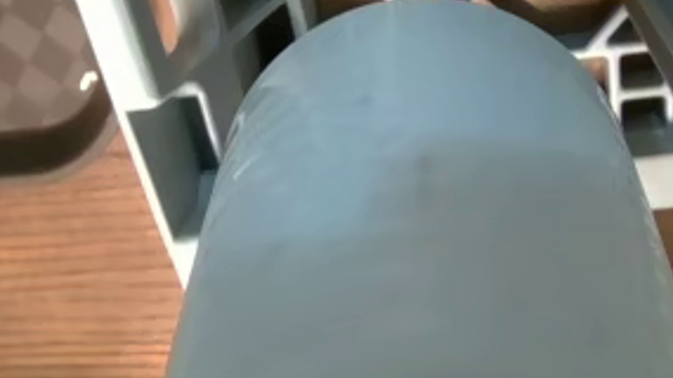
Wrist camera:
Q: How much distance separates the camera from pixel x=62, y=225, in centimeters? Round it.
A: Estimated at 30 cm.
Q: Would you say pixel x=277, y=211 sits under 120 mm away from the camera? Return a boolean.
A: true
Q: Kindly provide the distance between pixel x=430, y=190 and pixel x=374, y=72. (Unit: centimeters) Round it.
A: About 3 cm.
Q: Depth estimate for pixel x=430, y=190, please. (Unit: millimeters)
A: It's about 84 mm away.
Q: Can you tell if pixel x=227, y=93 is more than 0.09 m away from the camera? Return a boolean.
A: true
